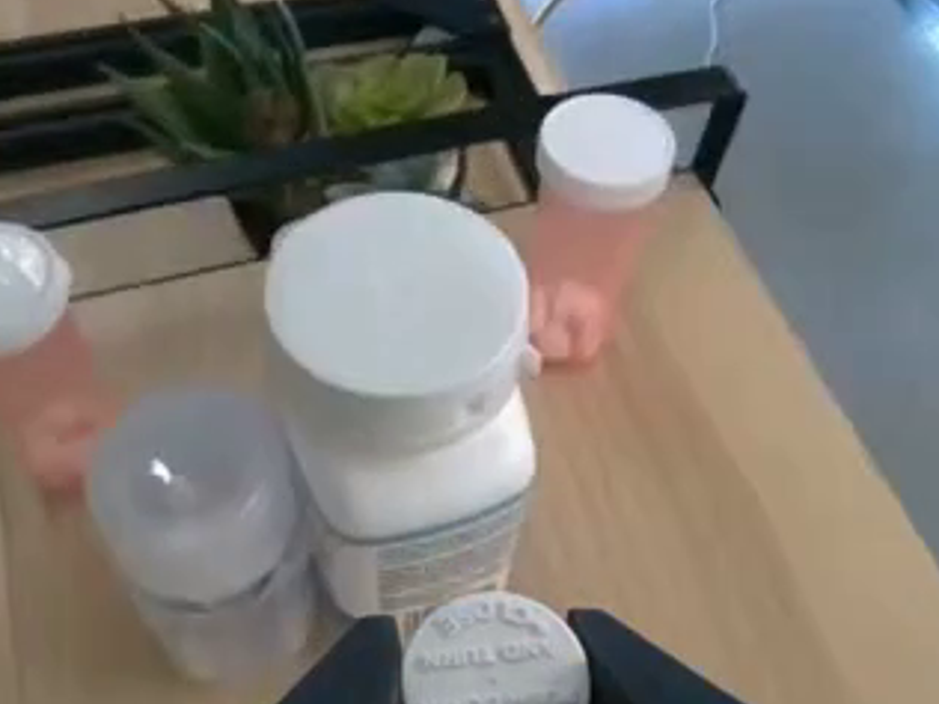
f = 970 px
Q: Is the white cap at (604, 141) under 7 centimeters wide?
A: yes
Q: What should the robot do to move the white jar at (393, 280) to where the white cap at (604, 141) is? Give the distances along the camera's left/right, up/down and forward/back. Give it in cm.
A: right by 4.1 centimeters, up by 3.7 centimeters, forward by 4.6 centimeters
